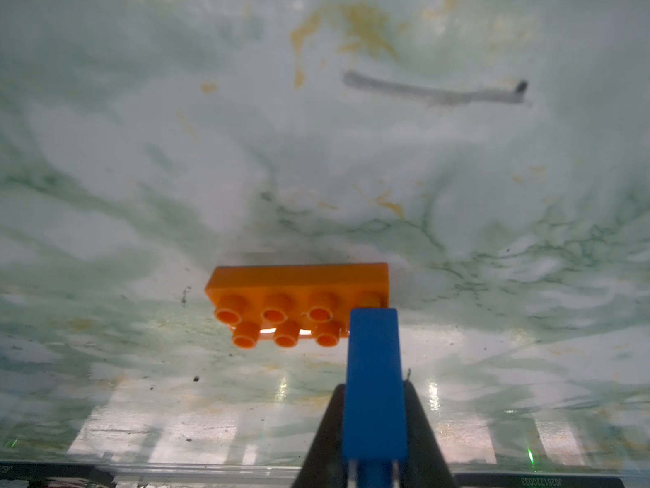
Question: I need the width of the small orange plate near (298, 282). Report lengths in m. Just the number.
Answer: 0.026

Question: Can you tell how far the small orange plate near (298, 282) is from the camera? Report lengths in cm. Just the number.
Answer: 9.2

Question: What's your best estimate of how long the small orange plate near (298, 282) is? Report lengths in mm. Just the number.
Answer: 58

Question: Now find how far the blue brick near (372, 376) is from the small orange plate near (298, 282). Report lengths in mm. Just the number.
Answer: 36

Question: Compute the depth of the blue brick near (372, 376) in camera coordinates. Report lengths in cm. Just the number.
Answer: 7.4

